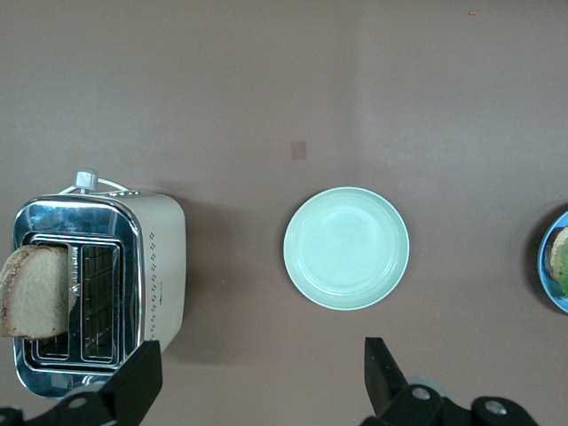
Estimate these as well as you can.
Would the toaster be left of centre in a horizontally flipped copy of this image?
no
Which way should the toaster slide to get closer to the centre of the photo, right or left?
right
